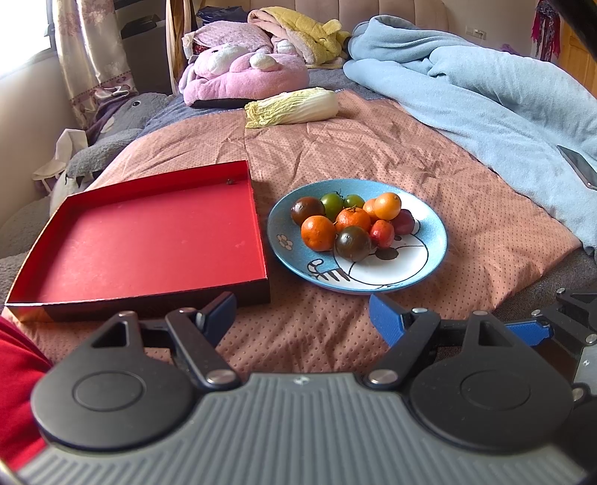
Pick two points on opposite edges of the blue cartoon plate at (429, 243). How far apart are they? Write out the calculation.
Real size ~ 20.0 cm
Edge pixels: (266, 225), (447, 248)
Size in pixels = sqrt((447 - 266)**2 + (248 - 225)**2) = 182 px
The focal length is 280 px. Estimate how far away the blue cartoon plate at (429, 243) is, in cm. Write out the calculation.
Distance from the camera = focal length * real size / size in pixels = 280 * 20.0 / 182 = 30.8 cm
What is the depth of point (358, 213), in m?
0.317
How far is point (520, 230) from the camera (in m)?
0.305
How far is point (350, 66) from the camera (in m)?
0.982
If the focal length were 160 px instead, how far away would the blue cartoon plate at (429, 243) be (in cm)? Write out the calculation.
Distance from the camera = focal length * real size / size in pixels = 160 * 20.0 / 182 = 17.6 cm
